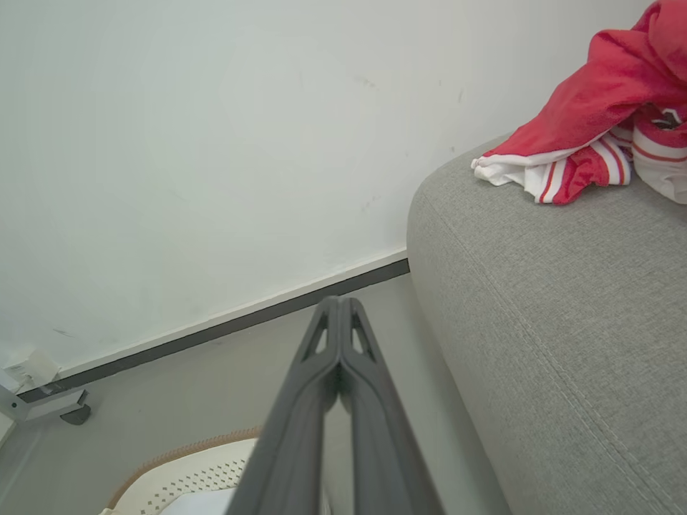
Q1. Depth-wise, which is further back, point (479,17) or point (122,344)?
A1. Point (122,344)

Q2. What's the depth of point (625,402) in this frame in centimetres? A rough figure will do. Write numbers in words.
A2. Eighteen centimetres

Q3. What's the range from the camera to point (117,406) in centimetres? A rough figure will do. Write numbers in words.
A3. Eighty-three centimetres

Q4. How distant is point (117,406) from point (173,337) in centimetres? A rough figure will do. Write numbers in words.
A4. Twenty-one centimetres

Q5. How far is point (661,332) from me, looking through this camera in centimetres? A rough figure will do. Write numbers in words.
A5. Nineteen centimetres

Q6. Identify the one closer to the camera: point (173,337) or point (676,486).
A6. Point (676,486)

